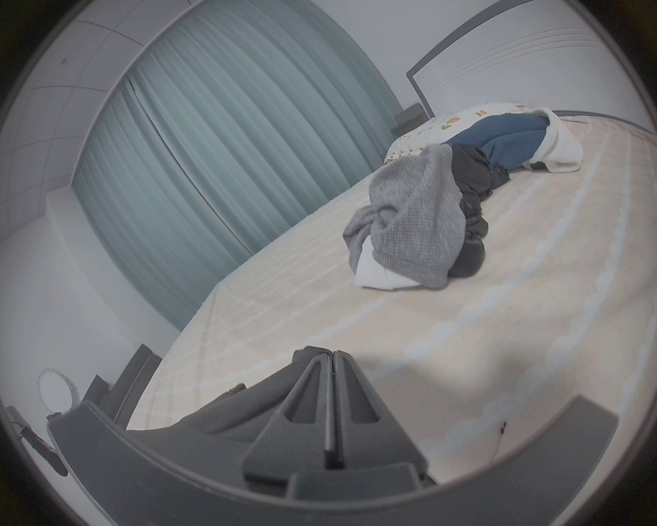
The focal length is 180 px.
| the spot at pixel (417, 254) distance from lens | 15.5 cm |
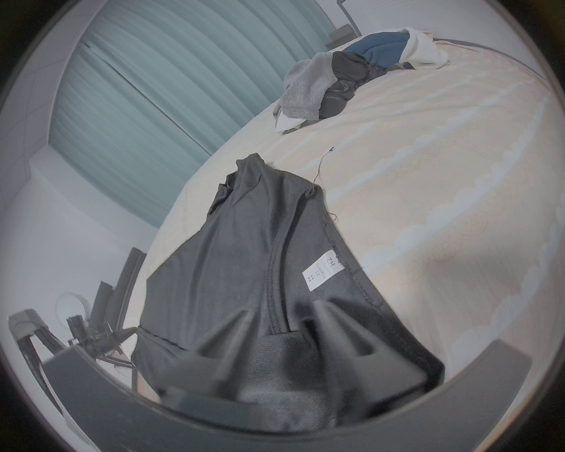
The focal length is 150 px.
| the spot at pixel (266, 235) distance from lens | 17.0 cm |
